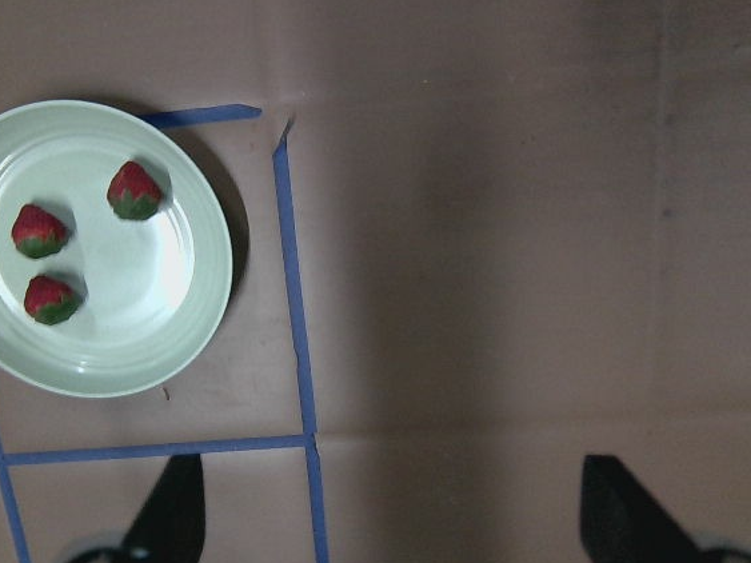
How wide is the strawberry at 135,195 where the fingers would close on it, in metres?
0.033 metres
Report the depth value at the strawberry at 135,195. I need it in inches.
15.6 inches
